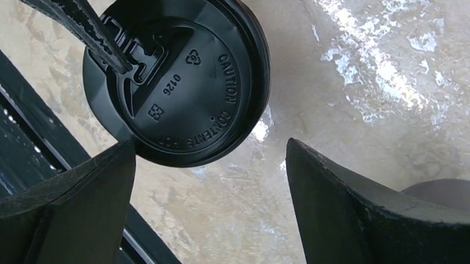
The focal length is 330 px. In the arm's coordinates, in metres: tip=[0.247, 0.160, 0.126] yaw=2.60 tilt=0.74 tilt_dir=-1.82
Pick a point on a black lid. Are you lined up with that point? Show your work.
Black lid: at (192, 97)
Spot straight below the gripper: (209, 146)
Error right in the image ~ -0.007 m
Error up in the image ~ 0.023 m
Image right, in the arm's axes = (cos(yaw), sin(yaw)) = (cos(2.60), sin(2.60)) = (-0.857, 0.516)
Image up, in the arm's axes = (-sin(yaw), cos(yaw)) = (-0.516, -0.857)
Move = error right * image right + error up * image up = -0.007 * (-0.857, 0.516) + 0.023 * (-0.516, -0.857) = (-0.006, -0.023) m
Goal = tip + move = (0.247, 0.160) + (-0.006, -0.023) = (0.241, 0.137) m
Distance to move = sqrt((-0.006)**2 + (-0.023)**2) = 0.024 m
Lined up (within 0.02 m)? 0.024 >= 0.02, so no
